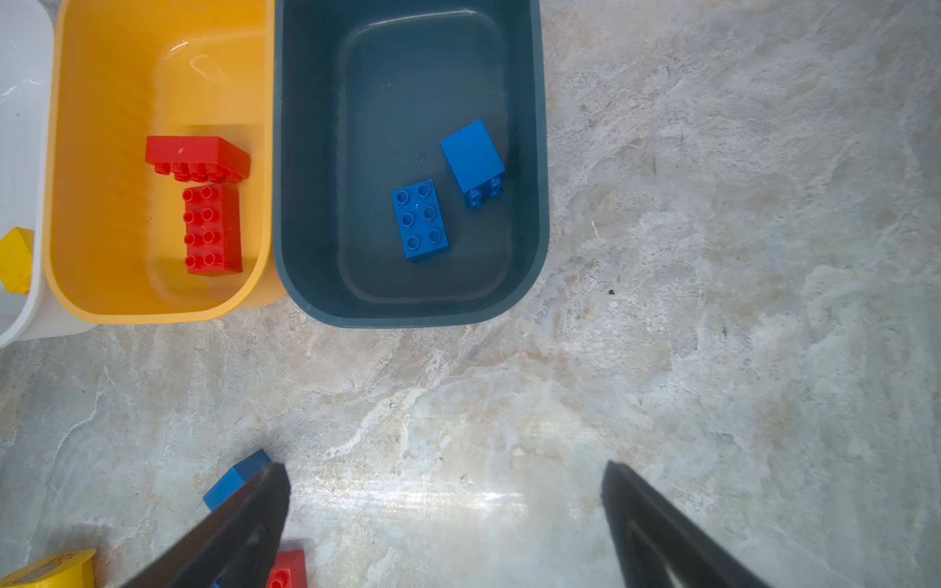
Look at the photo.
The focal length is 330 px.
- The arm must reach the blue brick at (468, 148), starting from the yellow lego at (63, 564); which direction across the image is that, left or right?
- Right
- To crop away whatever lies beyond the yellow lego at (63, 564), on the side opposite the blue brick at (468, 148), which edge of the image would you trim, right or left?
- Left
